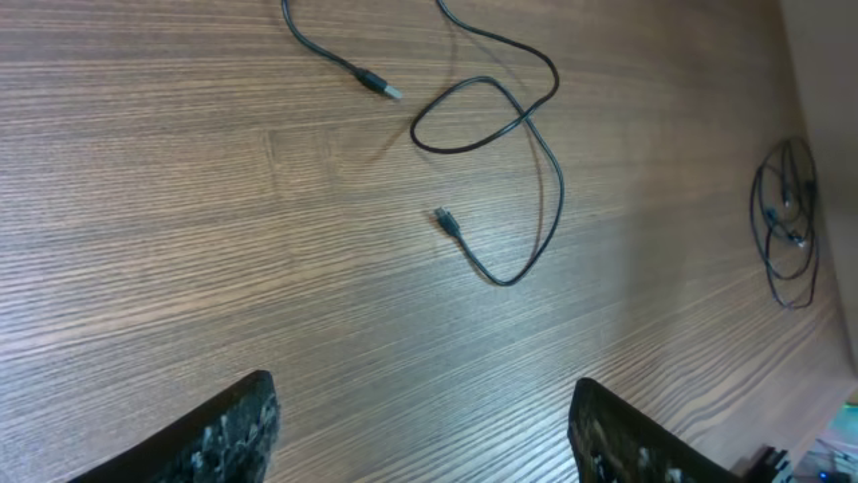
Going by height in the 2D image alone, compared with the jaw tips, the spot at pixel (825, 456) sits lower.
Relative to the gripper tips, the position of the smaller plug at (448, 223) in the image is higher.
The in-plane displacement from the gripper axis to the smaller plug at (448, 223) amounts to 14 millimeters to the right and 56 millimeters down.
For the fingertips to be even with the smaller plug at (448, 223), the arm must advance 224 millimeters.
